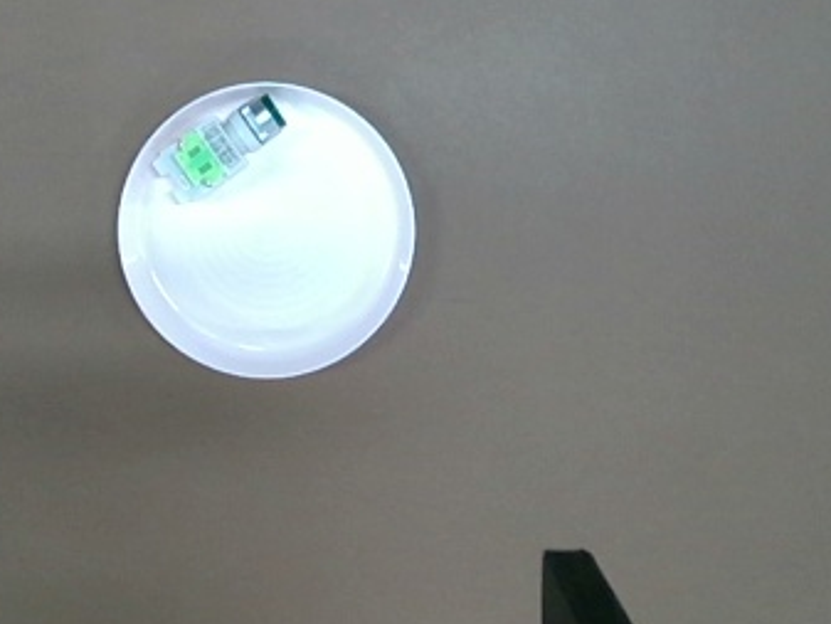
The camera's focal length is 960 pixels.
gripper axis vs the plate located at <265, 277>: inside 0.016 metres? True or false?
False
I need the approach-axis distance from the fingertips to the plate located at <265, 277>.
44.8 centimetres
